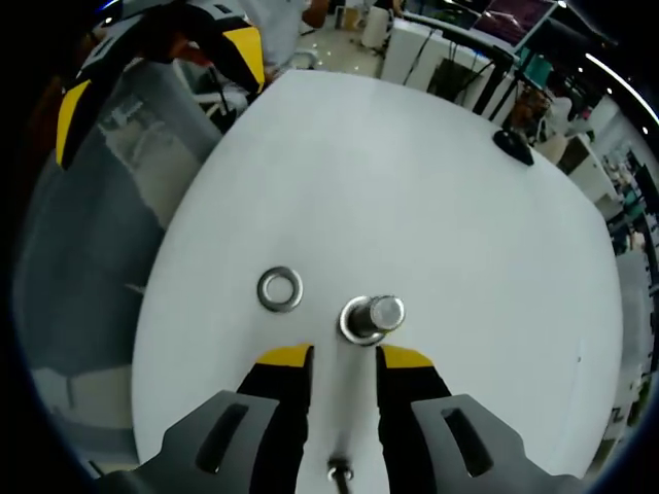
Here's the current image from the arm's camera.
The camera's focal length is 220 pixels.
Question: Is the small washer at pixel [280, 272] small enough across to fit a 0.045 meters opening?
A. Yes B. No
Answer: A

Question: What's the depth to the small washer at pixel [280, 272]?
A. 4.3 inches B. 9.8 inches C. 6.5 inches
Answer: C

